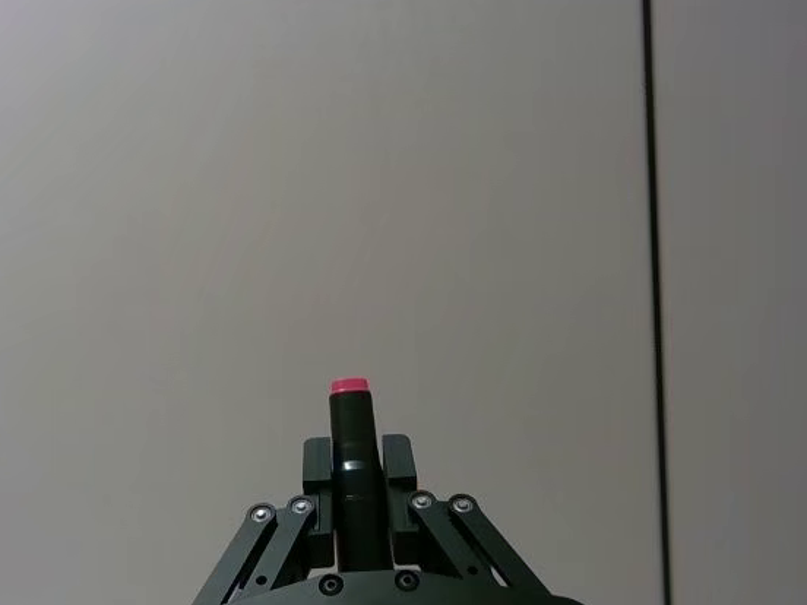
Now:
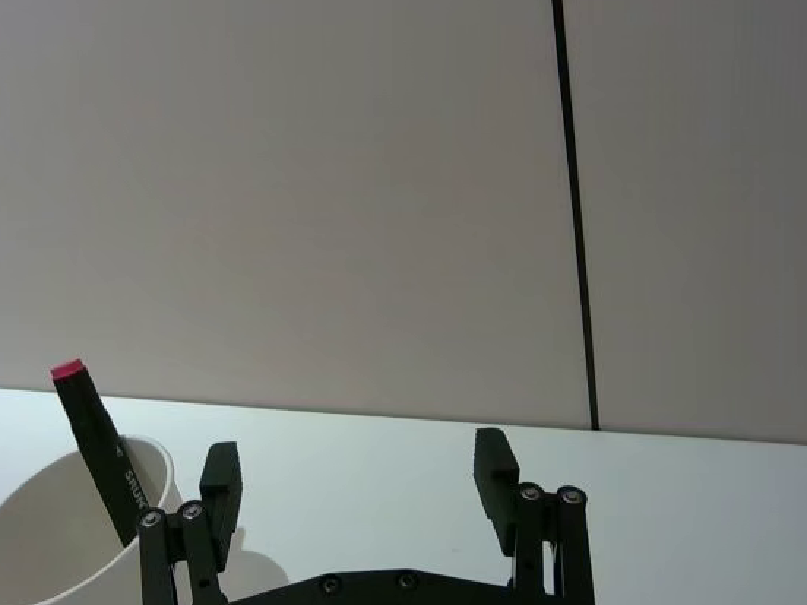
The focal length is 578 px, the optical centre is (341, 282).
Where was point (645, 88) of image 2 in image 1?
[737, 574]
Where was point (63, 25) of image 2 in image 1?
[161, 384]
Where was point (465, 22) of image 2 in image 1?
[576, 484]
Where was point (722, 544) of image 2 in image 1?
out of view
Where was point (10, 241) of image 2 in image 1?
out of view
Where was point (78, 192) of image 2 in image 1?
[109, 526]
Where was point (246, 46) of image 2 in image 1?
hidden
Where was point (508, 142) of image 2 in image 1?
[602, 588]
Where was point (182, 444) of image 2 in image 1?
out of view
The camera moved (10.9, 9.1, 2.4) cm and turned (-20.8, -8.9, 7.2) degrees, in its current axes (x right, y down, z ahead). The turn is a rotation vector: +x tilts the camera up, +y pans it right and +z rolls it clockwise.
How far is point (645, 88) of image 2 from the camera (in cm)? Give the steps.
Match in image 1: (737, 574)
Lens distortion: small
Without the rotation = (737, 574) rotated by (20.8, 8.9, -7.2) degrees = (859, 307)
Disparity in y = 307 − 88 = 219 px
Pixels from centre = 307 − 282 = 25 px
Depth = (focal length × move down − pixels from centre × move ahead) / disparity = (578 × 9.1 − 25 × 2.4) / 219 = (5259.8 − 60) / 219 = 5199.8 / 219 = 23.7 cm
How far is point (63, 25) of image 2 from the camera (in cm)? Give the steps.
Match in image 1: (161, 384)
Lens distortion: small
Without the rotation = (161, 384) rotated by (20.8, 8.9, -7.2) degrees = (257, 188)
Disparity in x = 257 − 63 = 194 px
Pixels from centre = 257 − 341 = -84 px
Depth = (focal length × move right − pixels from centre × move ahead) / disparity = (578 × 10.9 − (-84) × 2.4) / 194 = (6300.2 − (-201.6)) / 194 = 6501.8 / 194 = 33.5 cm
